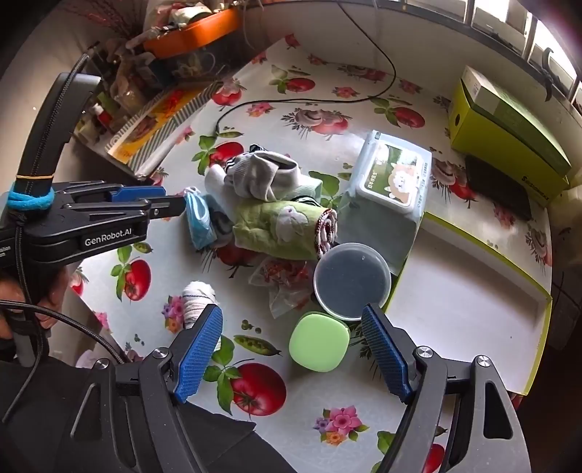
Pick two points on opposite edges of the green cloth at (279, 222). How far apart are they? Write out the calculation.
Physical span ~ 5.8 cm
Endpoints: (273, 256), (284, 201)
Span in the image = sqrt((284 - 273)**2 + (256 - 201)**2) = 56 px
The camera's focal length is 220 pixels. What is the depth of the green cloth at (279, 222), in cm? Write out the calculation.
Depth = focal length * physical span / span in the image = 220 * 5.8 / 56 = 22.8 cm
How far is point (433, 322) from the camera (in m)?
0.213
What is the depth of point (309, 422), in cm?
19.7
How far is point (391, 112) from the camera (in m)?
0.344
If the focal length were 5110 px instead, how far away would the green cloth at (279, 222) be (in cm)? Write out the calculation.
Depth = focal length * physical span / span in the image = 5110 * 5.8 / 56 = 529.2 cm
